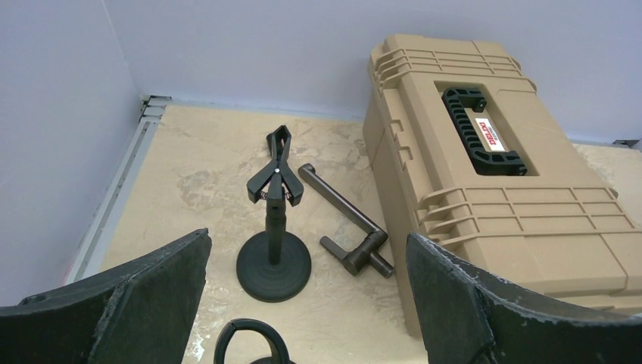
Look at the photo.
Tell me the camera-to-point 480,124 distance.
Looks like 433 millimeters.
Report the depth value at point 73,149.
About 477 millimeters.
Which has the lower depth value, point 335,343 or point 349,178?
Looks like point 335,343.
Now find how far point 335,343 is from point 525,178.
That's roughly 311 millimeters.
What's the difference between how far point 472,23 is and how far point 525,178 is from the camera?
Approximately 206 millimeters.
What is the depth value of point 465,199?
It's 327 millimeters away.
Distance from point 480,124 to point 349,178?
Looks like 246 millimeters.
